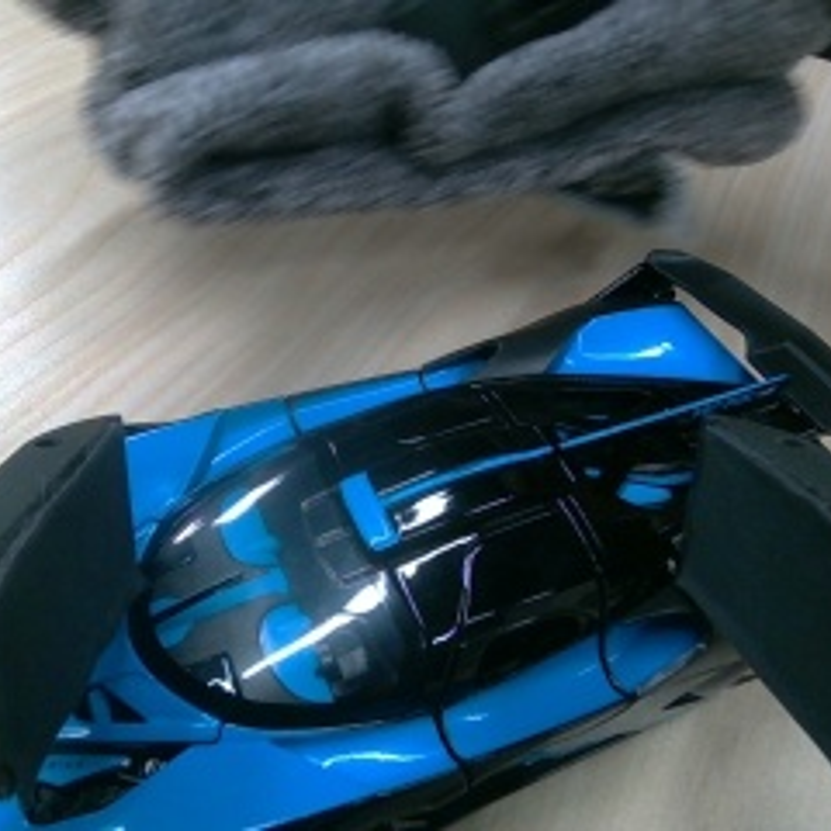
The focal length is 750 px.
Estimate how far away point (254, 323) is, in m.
0.17
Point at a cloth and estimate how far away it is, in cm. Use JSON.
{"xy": [434, 105], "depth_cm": 13.4}
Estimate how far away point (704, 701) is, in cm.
11.9
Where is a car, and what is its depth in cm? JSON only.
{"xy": [417, 573], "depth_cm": 9.5}
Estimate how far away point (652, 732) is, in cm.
11.7
